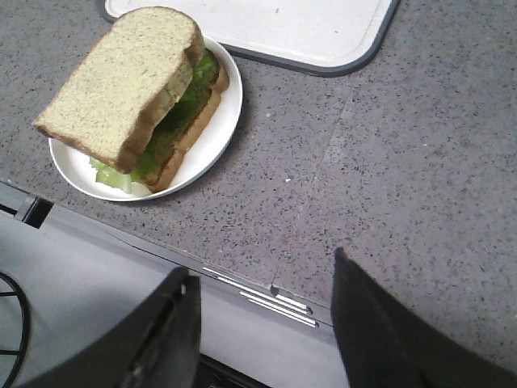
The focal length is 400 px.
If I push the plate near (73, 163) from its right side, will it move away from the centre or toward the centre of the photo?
away from the centre

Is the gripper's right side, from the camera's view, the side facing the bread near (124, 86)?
no

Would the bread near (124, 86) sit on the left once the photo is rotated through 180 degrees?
no

